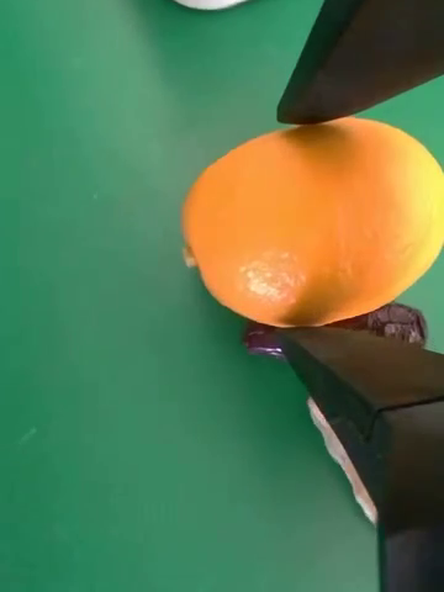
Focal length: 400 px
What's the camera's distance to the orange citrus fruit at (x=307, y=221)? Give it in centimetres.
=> 9.2 cm
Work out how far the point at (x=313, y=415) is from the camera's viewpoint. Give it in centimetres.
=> 13.7 cm
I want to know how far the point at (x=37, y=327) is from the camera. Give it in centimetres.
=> 14.5 cm
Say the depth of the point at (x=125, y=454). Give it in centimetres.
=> 13.8 cm
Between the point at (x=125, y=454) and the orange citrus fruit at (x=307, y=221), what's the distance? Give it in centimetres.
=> 9.9 cm
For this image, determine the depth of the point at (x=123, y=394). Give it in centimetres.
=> 14.1 cm
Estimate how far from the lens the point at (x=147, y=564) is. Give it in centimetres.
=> 13.3 cm
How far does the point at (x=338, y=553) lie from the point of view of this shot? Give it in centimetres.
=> 13.2 cm
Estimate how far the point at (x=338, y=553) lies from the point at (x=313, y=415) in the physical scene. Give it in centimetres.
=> 4.2 cm
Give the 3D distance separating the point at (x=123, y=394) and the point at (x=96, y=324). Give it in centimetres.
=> 2.6 cm
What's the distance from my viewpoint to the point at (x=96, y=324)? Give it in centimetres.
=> 14.5 cm
